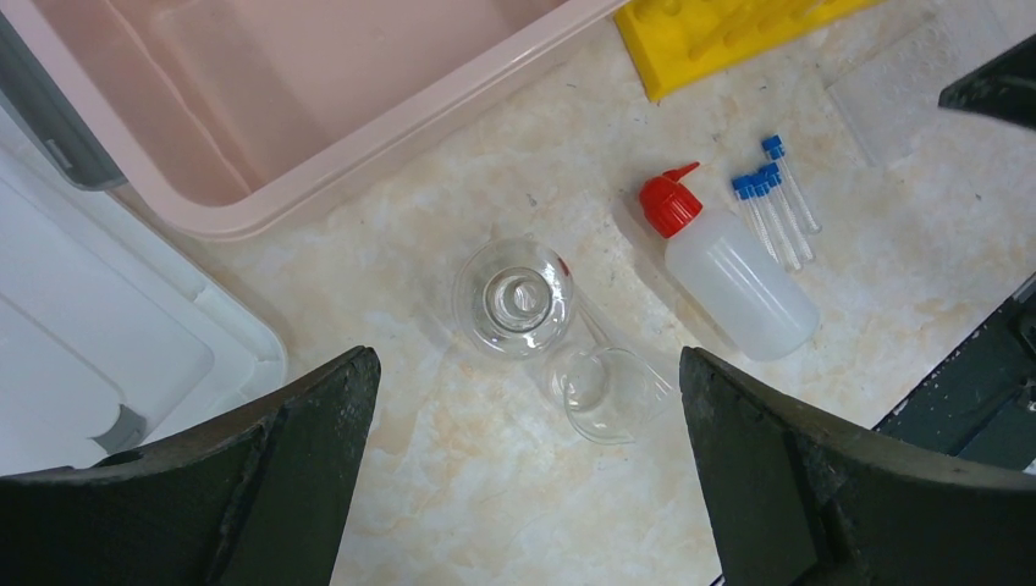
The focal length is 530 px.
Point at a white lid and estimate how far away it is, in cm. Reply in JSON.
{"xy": [127, 335], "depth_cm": 32.9}
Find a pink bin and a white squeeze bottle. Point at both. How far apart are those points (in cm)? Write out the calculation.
Pink bin: pixel (257, 103), depth ≈ 34.7 cm
White squeeze bottle: pixel (721, 265), depth ≈ 35.1 cm
Difference in the image plane ≈ 32.6 cm
Depth difference = 35.1 − 34.7 = 0.4 cm
Straight-line distance = √(difference in the image plane² + depth difference²) = √(32.6² + 0.4²) = 32.6 cm
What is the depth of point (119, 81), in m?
0.233
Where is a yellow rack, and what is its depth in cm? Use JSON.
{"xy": [688, 37], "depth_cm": 38.8}
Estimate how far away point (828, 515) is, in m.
0.076
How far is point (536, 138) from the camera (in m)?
0.381
